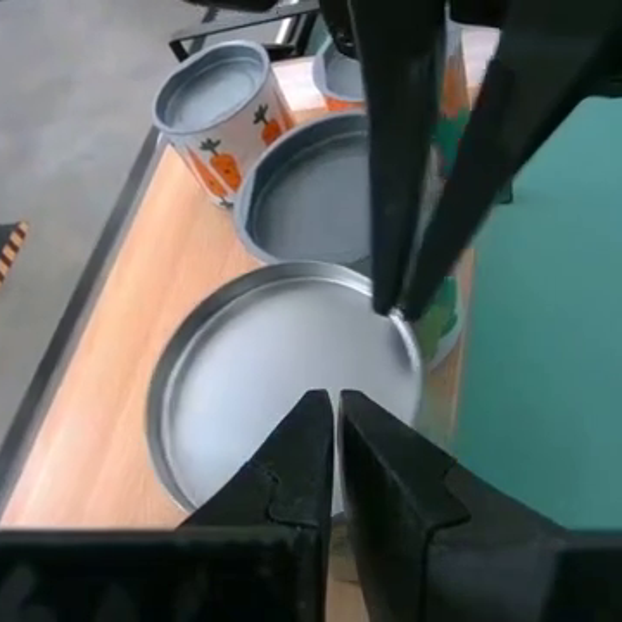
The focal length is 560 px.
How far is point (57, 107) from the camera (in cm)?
249.6
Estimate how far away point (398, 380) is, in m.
0.119
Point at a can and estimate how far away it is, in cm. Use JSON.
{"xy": [222, 114], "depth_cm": 25.7}
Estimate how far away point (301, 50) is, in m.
0.597
